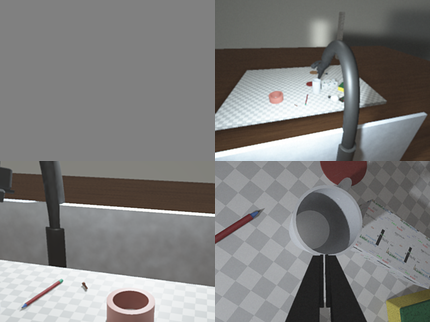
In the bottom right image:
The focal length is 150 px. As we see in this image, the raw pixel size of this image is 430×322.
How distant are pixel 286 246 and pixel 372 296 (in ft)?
0.583

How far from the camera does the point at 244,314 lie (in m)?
0.223

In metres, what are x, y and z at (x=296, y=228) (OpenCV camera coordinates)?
(-0.023, -0.012, 0.133)

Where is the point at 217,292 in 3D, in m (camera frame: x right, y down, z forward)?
(-0.146, 0.071, 0.214)

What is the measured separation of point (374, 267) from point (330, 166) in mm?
196

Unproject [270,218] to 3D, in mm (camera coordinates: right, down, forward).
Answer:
(-81, -35, 231)

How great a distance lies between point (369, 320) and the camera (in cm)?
27.2

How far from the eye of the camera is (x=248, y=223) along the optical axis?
0.223 meters

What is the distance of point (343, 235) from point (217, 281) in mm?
186

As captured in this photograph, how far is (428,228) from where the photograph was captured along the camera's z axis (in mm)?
308

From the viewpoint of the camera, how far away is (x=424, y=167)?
307 mm

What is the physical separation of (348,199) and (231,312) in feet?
0.729

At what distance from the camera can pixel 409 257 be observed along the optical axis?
0.760 ft

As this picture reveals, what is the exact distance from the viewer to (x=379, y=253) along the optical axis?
8.60 inches

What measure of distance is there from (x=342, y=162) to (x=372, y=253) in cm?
16.7

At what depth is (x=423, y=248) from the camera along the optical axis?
23.9 cm

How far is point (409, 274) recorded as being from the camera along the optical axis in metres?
0.232

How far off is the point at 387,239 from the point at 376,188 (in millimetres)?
112
